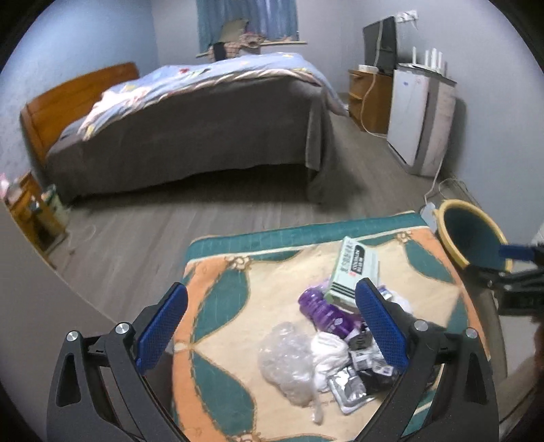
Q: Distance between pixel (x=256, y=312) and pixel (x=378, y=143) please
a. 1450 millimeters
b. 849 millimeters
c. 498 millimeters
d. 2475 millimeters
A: a
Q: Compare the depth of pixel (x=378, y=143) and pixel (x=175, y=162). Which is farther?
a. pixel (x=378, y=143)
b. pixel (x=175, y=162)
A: a
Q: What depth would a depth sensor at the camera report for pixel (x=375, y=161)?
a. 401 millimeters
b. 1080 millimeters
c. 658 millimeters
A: b
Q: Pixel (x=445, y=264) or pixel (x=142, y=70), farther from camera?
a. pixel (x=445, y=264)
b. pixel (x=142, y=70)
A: b
